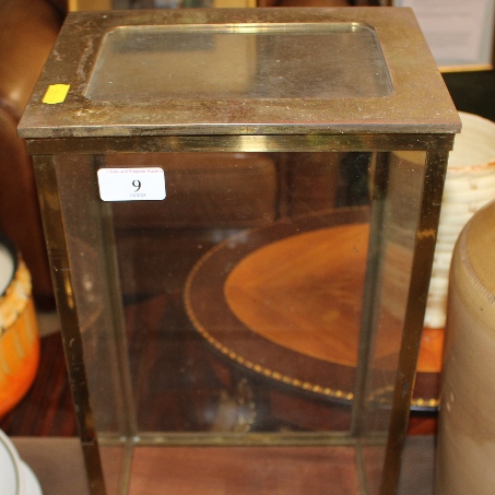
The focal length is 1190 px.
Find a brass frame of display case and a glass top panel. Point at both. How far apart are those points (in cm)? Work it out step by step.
Brass frame of display case: at (247, 134), depth ≈ 82.9 cm
Glass top panel: at (239, 62), depth ≈ 92.3 cm
Difference across the image ≈ 6.9 cm
Depth difference = 92.3 − 82.9 = 9.4 cm
Total distance = √(difference across the image² + depth difference²) = √(6.9² + 9.4²) = 11.7 cm
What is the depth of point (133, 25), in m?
0.978
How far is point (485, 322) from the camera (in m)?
0.893
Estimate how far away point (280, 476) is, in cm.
118.4
